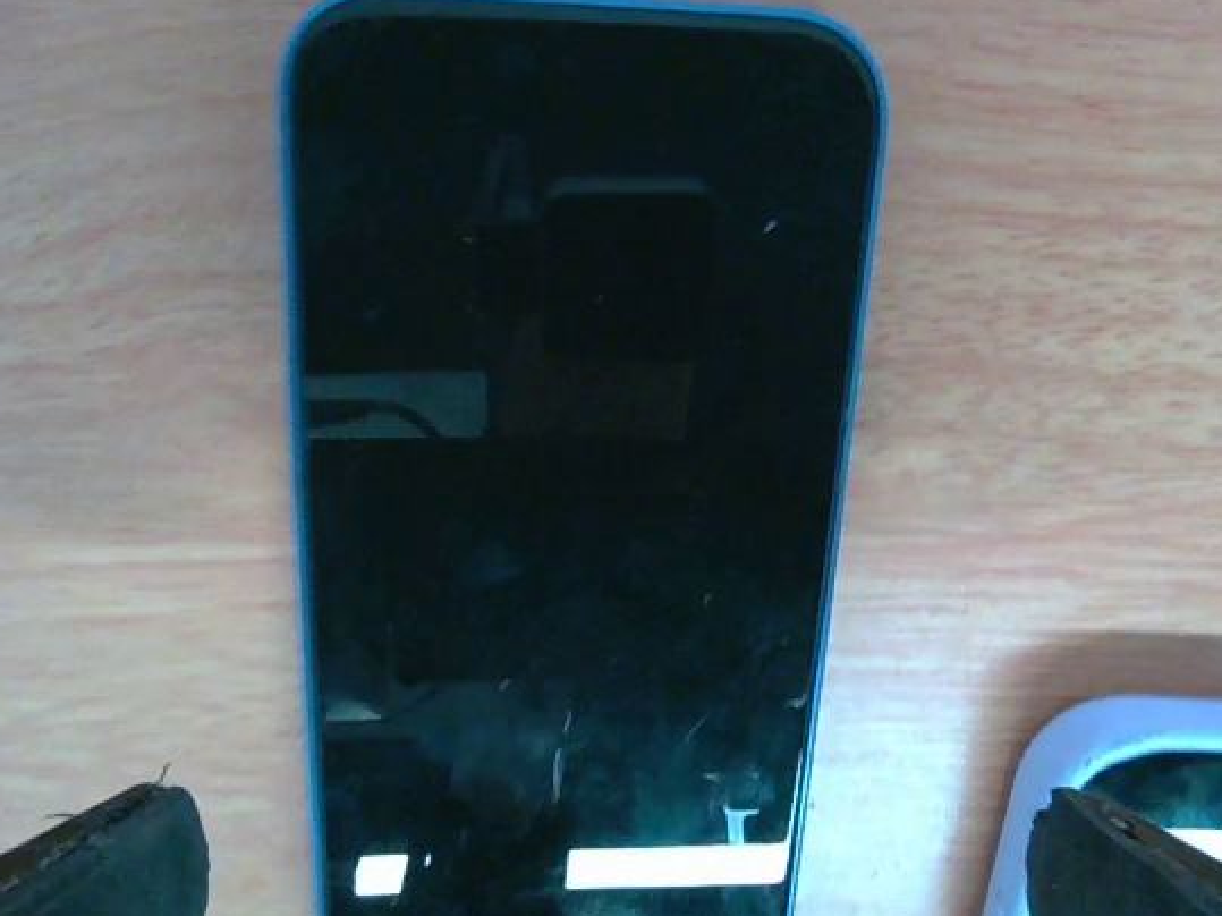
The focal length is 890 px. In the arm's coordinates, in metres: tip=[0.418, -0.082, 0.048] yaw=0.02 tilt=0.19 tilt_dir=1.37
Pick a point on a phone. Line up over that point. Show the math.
Phone: pixel (583, 218)
Spot straight below the gripper: (607, 703)
Gap right in the picture ≈ -0.004 m
Gap up in the picture ≈ 0.065 m
Picture right, in the arm's axes = (cos(yaw), sin(yaw)) = (cos(0.02), sin(0.02)) = (1.000, 0.020)
Picture up, in the arm's axes = (-sin(yaw), cos(yaw)) = (-0.020, 1.000)
Move = gap right × picture right + gap up × picture up = -0.004 × (1.000, 0.020) + 0.065 × (-0.020, 1.000) = (-0.005, 0.065) m
New position = tip + move = (0.418, -0.082) + (-0.005, 0.065) = (0.413, -0.017) m
Distance to move = √((-0.005)² + 0.065²) = 0.065 m
Lined up before moving (within 0.02 m)? 0.065 ≥ 0.02, so no
